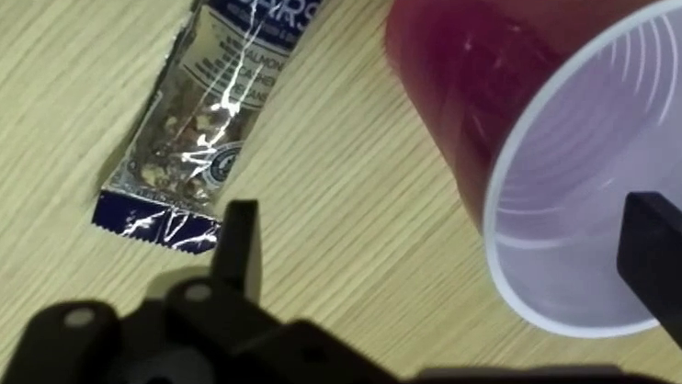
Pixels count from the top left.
Report the depth value at the blue-wrapped nut bar seen at [272, 0].
Options: 41.1 centimetres | 11.2 centimetres | 21.4 centimetres
Answer:
21.4 centimetres
what is distance of the surface at [281, 84] to the camera
Options: 25.0 centimetres | 38.3 centimetres
Answer:
25.0 centimetres
camera to the surface at [32, 354] distance pls
Options: 10.0 centimetres | 5.6 centimetres
Answer:
10.0 centimetres
Is the surface at [8, 302] nearer to the camera than the surface at [438, 50], or the other way round?
Options: the surface at [438, 50] | the surface at [8, 302]
Answer:
the surface at [438, 50]
